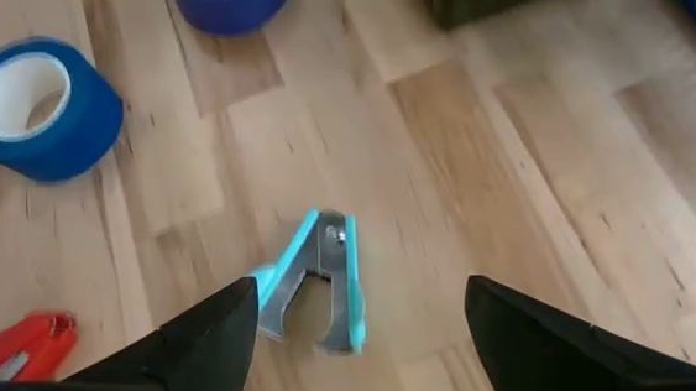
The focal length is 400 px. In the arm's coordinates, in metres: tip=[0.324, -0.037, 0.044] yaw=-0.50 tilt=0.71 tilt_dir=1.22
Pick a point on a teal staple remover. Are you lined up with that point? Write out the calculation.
Teal staple remover: pixel (320, 254)
Where the gripper would land if it went straight down: (373, 314)
Offset right in the image ≈ -0.019 m
Offset up in the image ≈ 0.022 m
Image right, in the arm's axes = (cos(yaw), sin(yaw)) = (cos(-0.50), sin(-0.50)) = (0.878, -0.479)
Image up, in the arm's axes = (-sin(yaw), cos(yaw)) = (0.479, 0.878)
Move = offset right × image right + offset up × image up = -0.019 × (0.878, -0.479) + 0.022 × (0.479, 0.878) = (-0.006, 0.028) m
Target = tip + move = (0.324, -0.037) + (-0.006, 0.028) = (0.318, -0.009) m
Length of the move = √((-0.006)² + 0.028²) = 0.029 m
Lined up (within 0.02 m)? 0.029 ≥ 0.02, so no
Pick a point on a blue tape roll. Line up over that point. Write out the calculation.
Blue tape roll: pixel (38, 67)
Where the gripper would land if it went straight down: (373, 314)
Offset right in the image ≈ -0.149 m
Offset up in the image ≈ 0.111 m
Image right, in the arm's axes = (cos(yaw), sin(yaw)) = (cos(-0.50), sin(-0.50)) = (0.878, -0.479)
Image up, in the arm's axes = (-sin(yaw), cos(yaw)) = (0.479, 0.878)
Move = offset right × image right + offset up × image up = -0.149 × (0.878, -0.479) + 0.111 × (0.479, 0.878) = (-0.078, 0.169) m
Target = tip + move = (0.324, -0.037) + (-0.078, 0.169) = (0.246, 0.132) m
Length of the move = √((-0.078)² + 0.169²) = 0.186 m
Lined up before the move (within 0.02 m)? 0.186 ≥ 0.02, so no
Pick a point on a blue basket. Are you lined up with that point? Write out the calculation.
Blue basket: pixel (221, 24)
Where the gripper would land if it went straight down: (373, 314)
Offset right in the image ≈ -0.069 m
Offset up in the image ≈ 0.138 m
Image right, in the arm's axes = (cos(yaw), sin(yaw)) = (cos(-0.50), sin(-0.50)) = (0.878, -0.479)
Image up, in the arm's axes = (-sin(yaw), cos(yaw)) = (0.479, 0.878)
Move = offset right × image right + offset up × image up = -0.069 × (0.878, -0.479) + 0.138 × (0.479, 0.878) = (0.006, 0.154) m
Target = tip + move = (0.324, -0.037) + (0.006, 0.154) = (0.330, 0.117) m
Length of the move = √(0.006² + 0.154²) = 0.154 m
Lined up (within 0.02 m)? 0.154 ≥ 0.02, so no
